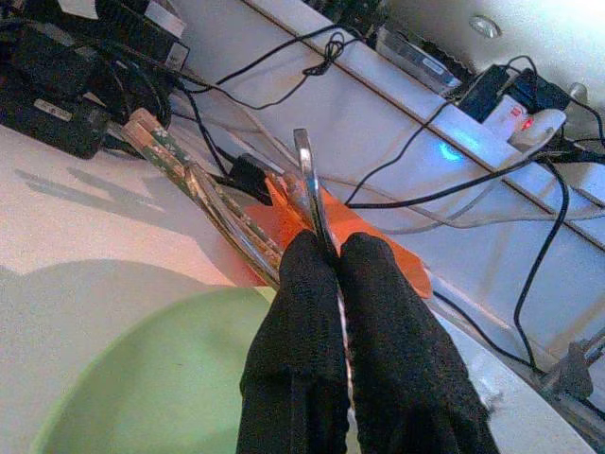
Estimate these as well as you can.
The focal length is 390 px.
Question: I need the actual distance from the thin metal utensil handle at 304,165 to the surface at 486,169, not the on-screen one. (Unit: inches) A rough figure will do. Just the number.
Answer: 19

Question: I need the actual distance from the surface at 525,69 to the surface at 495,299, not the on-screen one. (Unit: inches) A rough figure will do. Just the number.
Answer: 13

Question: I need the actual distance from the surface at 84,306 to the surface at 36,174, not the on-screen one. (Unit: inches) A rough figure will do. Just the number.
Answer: 5

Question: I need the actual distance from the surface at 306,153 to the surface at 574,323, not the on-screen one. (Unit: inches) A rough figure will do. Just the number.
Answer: 23

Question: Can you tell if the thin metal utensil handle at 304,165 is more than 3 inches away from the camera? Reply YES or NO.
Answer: YES

